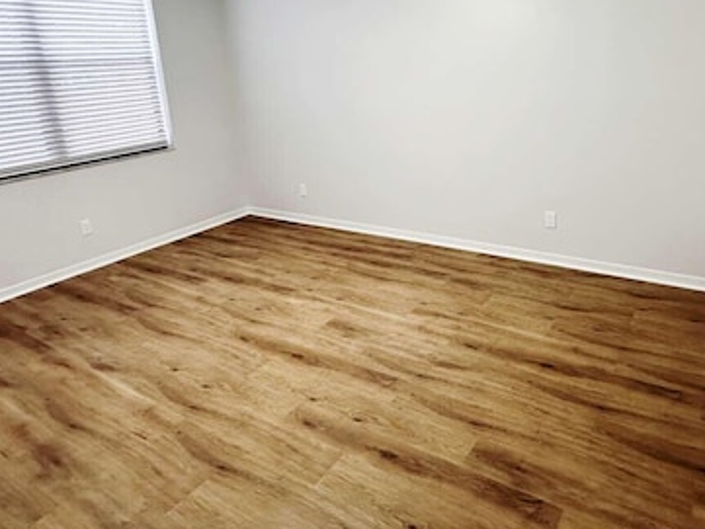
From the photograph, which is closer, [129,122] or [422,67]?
[422,67]

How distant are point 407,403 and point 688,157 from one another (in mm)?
2170

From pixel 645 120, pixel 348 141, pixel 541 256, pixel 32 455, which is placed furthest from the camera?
pixel 348 141

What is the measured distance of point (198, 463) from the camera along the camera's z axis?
2091mm

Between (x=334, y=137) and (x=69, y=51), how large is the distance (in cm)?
212

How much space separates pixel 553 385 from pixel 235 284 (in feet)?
7.49

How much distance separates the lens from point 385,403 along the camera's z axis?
7.51ft

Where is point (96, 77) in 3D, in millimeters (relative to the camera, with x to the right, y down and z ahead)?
(-2009, -1523, 3914)

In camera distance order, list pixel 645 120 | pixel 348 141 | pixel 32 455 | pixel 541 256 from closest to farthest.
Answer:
pixel 32 455 < pixel 645 120 < pixel 541 256 < pixel 348 141

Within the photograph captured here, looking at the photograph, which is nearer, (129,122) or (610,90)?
(610,90)

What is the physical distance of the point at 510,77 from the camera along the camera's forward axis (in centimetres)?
311

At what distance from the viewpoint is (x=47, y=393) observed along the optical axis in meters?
2.62

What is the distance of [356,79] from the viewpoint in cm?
390

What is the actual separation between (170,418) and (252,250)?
6.75ft

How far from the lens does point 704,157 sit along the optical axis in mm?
2601

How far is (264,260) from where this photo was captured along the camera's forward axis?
4.02 m

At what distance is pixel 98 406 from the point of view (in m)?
2.48

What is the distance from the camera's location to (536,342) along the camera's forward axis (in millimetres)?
2578

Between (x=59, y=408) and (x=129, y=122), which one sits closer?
(x=59, y=408)

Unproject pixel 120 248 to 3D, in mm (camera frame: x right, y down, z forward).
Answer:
(-1911, -179, 4319)

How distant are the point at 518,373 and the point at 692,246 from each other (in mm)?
1521

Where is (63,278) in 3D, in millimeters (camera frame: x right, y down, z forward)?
(-2154, 55, 3982)

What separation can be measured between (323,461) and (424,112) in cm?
261
